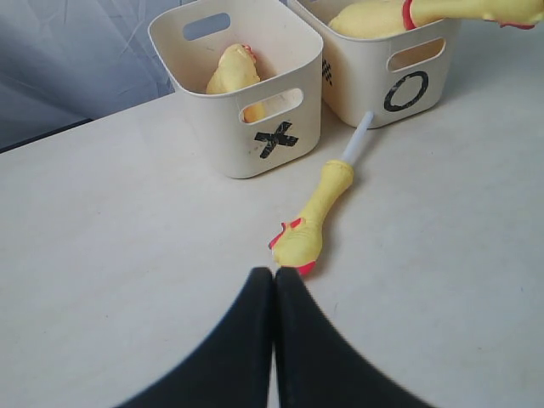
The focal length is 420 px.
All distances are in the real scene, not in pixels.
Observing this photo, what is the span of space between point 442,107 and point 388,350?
366 millimetres

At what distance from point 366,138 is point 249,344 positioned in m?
0.526

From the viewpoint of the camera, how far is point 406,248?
453mm

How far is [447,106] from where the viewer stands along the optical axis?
1.971 ft

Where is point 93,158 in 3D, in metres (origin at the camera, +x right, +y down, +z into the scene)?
(-0.261, -0.039, 0.622)

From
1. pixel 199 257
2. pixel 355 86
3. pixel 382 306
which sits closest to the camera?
pixel 382 306

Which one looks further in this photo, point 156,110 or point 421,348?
point 156,110

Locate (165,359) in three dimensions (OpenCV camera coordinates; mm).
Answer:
(-101, 168, 404)

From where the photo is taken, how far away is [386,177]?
1.722 feet

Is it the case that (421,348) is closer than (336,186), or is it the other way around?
(421,348)

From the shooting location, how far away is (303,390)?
0.062 m

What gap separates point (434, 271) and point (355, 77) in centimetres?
24.9

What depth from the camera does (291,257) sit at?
16.88 inches

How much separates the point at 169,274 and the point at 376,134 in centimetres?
32.9

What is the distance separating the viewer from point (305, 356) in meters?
0.073

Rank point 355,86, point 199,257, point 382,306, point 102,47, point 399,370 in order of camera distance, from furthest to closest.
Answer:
point 102,47 → point 355,86 → point 199,257 → point 382,306 → point 399,370

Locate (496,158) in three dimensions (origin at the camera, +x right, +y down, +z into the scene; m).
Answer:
(0.280, -0.032, 0.523)

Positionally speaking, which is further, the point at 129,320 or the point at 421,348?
the point at 129,320

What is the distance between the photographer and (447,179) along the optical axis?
1.675ft

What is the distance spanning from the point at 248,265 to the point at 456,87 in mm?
413

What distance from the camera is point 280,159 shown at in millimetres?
544

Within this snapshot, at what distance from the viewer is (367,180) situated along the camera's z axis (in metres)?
0.525

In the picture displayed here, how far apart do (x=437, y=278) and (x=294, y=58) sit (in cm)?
33.9
